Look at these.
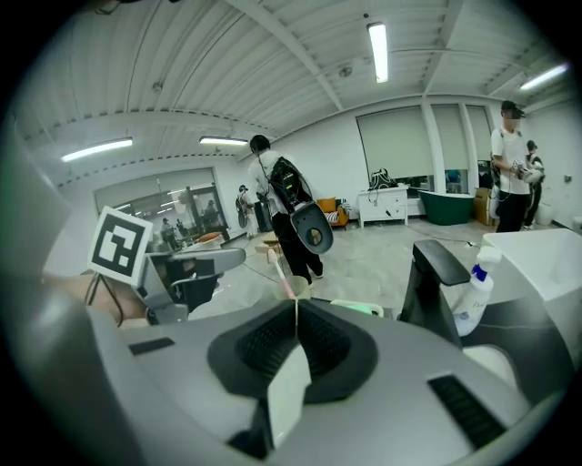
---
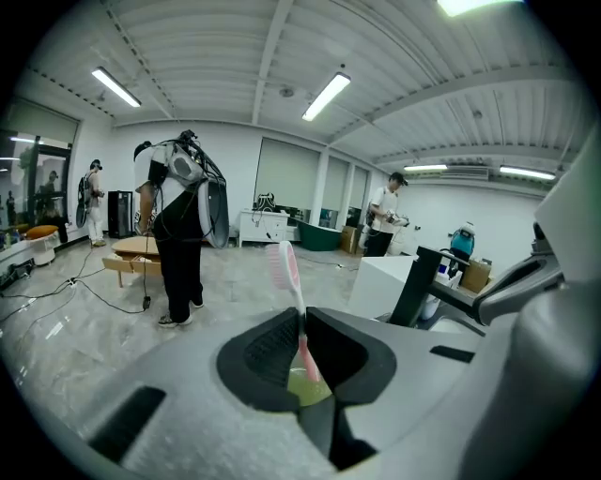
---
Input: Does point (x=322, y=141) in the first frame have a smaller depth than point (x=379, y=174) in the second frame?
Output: Yes
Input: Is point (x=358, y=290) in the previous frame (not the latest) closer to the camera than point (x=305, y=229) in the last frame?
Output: Yes
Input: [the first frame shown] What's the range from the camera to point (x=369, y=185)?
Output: 2.99 metres
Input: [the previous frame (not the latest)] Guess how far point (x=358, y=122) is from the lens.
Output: 2.61 metres
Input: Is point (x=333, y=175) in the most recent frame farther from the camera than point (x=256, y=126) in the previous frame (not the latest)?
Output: Yes
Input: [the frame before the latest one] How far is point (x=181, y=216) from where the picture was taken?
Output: 3.34 metres
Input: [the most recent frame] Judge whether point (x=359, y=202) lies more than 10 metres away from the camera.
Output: No
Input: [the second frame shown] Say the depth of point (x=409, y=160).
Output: 2.85 metres
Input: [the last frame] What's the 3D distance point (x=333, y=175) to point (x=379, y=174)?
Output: 1.79 metres
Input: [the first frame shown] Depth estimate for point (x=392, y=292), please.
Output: 1.11 metres
